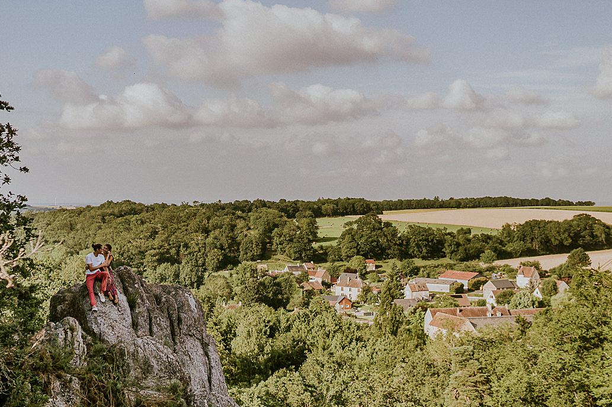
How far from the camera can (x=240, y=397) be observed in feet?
105

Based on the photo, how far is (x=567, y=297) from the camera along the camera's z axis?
38770mm

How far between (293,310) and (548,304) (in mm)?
34022

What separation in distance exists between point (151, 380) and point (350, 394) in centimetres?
2350

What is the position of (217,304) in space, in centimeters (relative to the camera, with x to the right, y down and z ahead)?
(-1310, 1454, 7138)

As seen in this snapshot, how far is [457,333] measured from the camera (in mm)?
47423

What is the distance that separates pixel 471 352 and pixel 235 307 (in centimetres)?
3673

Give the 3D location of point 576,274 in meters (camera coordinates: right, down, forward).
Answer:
(18.43, 4.75, 36.16)

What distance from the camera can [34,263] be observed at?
15190 millimetres

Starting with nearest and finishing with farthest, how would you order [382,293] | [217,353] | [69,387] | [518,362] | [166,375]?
[69,387] < [166,375] < [217,353] < [518,362] < [382,293]

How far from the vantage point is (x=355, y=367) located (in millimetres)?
41932

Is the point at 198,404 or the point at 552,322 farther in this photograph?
the point at 552,322

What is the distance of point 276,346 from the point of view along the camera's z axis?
1873 inches

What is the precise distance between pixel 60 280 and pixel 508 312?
5877 cm

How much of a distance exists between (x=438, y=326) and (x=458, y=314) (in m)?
4.04

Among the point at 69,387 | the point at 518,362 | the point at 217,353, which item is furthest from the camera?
the point at 518,362

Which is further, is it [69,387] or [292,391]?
[292,391]

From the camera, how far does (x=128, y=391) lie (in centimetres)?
1250

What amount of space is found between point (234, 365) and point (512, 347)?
23.0m

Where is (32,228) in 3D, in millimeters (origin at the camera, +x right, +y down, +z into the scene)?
(-9558, 866, 16404)

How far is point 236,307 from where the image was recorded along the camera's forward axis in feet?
229

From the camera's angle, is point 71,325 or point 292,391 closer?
point 71,325

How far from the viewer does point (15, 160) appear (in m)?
15.6
